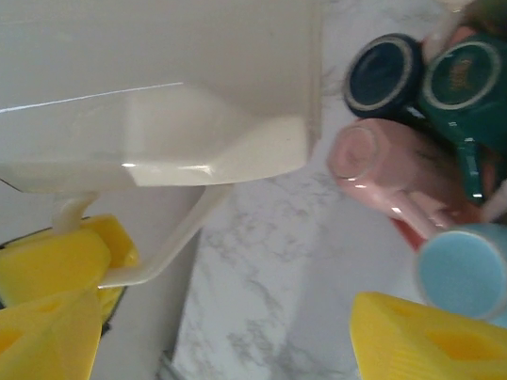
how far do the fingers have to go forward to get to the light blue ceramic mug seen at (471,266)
0.105 m forward.
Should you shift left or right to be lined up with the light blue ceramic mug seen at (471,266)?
Easy: right.
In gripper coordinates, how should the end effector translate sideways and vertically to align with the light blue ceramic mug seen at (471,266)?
Shift 0.146 m right and 0.074 m down.
